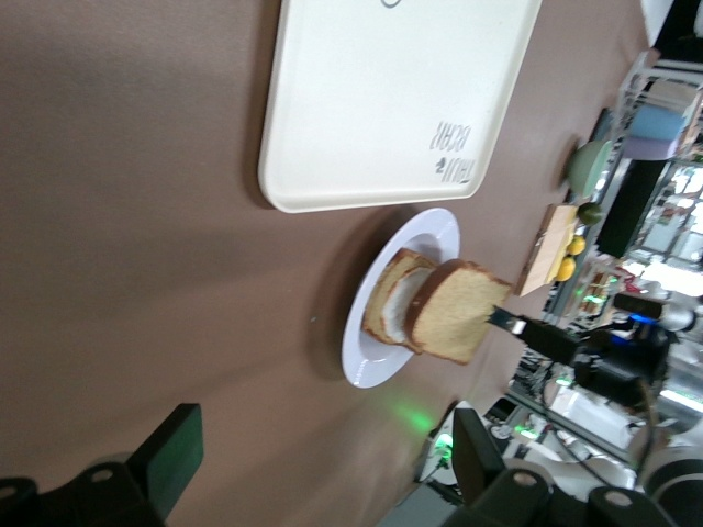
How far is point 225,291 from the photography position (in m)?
0.31

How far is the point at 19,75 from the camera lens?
0.17 metres

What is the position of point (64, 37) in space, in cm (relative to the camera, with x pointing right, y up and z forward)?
(-12.3, 9.8, 17.9)

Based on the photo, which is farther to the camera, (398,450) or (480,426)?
(398,450)

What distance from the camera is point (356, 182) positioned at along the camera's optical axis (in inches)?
14.72

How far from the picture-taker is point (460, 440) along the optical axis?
0.14 m

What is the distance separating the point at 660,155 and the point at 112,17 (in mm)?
1330

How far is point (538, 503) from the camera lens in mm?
96

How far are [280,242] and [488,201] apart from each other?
1.392ft

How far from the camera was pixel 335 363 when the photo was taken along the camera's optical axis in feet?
1.56

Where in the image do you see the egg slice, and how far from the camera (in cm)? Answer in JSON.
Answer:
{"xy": [393, 302], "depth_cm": 46.0}

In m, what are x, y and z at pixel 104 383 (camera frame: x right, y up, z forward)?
(-0.153, -0.071, 0.258)

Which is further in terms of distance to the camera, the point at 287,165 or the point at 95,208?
the point at 287,165

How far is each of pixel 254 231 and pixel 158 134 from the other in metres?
0.10

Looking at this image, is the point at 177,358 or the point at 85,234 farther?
the point at 177,358

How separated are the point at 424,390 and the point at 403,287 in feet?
1.26

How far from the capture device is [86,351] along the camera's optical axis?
0.24 metres

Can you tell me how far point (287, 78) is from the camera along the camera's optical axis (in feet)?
0.89
